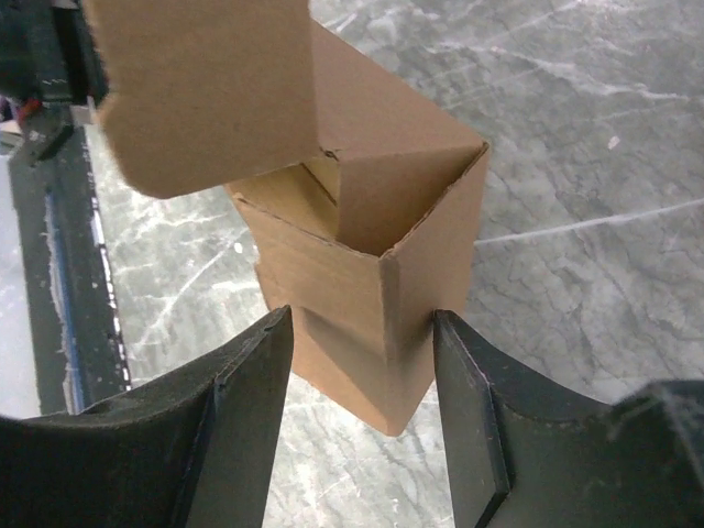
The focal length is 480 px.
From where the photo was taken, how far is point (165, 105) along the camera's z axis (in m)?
0.075

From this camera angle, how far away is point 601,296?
193 mm

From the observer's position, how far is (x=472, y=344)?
107mm

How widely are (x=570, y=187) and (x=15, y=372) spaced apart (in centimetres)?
49.2

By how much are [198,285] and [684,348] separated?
284mm

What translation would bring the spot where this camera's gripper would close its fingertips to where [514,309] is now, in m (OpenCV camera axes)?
(0.070, 0.003, 0.063)

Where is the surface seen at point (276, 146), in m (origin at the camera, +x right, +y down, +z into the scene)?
(-0.015, -0.023, 0.096)

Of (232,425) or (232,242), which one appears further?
(232,242)

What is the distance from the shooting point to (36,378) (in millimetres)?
429

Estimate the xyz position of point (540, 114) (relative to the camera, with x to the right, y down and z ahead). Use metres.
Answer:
(0.089, -0.070, 0.218)

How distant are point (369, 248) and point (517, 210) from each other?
4.51 inches

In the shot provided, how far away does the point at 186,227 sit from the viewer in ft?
1.156

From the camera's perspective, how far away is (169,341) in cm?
34.4

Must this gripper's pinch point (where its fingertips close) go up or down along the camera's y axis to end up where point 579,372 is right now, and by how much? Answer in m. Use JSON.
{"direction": "down", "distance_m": 0.027}

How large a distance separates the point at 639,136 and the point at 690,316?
7.7 centimetres

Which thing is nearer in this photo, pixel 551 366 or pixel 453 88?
pixel 551 366

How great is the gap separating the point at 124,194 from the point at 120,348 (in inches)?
4.96

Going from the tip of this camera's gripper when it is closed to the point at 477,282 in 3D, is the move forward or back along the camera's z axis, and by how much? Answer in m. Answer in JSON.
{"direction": "forward", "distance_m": 0.074}

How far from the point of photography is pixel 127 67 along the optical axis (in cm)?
6.8

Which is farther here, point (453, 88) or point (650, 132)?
point (453, 88)

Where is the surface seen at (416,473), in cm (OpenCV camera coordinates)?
(3.1, 10.0, 22.7)

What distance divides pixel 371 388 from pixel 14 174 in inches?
20.83

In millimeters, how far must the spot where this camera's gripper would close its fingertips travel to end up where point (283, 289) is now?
28

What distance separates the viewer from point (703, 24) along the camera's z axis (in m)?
0.185

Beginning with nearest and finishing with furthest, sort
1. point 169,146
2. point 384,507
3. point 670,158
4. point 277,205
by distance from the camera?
1. point 169,146
2. point 277,205
3. point 670,158
4. point 384,507

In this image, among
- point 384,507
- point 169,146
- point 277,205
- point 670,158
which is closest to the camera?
point 169,146

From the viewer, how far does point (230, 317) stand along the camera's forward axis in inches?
12.33
